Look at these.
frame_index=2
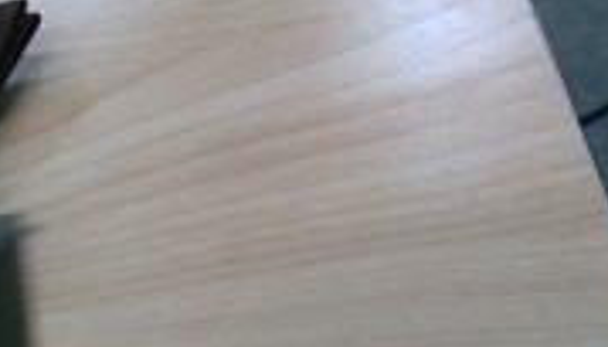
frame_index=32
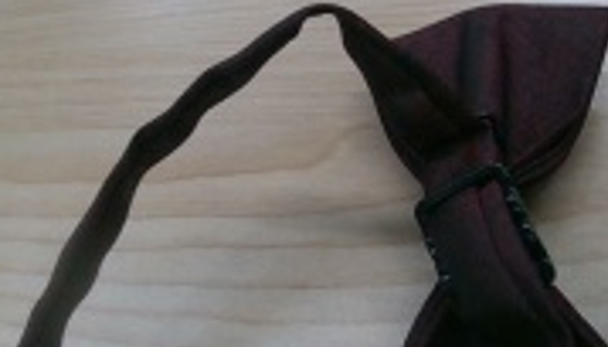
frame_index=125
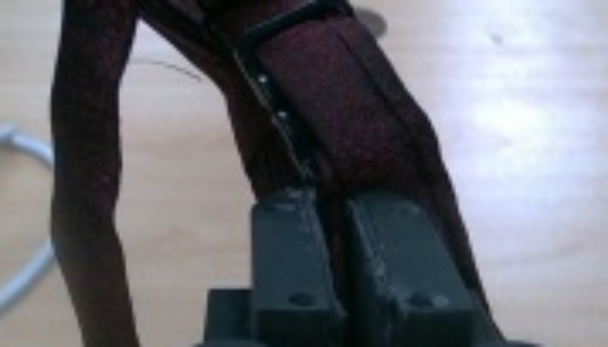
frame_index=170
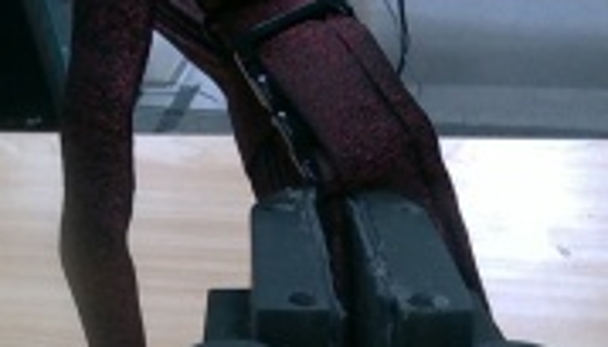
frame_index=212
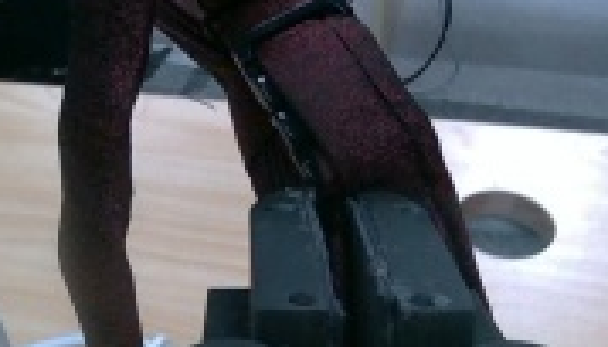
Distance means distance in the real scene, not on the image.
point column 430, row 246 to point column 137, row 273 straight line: 276 mm.
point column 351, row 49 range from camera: 114 mm.
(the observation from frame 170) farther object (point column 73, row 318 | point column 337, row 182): Point column 73, row 318.
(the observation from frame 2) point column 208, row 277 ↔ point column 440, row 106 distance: 67 mm.
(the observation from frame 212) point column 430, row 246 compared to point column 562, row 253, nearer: Point column 430, row 246.
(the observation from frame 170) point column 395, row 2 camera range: 1613 mm.
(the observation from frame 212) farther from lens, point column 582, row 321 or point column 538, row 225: Point column 538, row 225.
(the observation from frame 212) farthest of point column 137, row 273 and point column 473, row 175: Point column 473, row 175.
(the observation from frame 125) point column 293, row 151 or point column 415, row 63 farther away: Point column 415, row 63.
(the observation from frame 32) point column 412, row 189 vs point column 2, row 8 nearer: Point column 412, row 189.
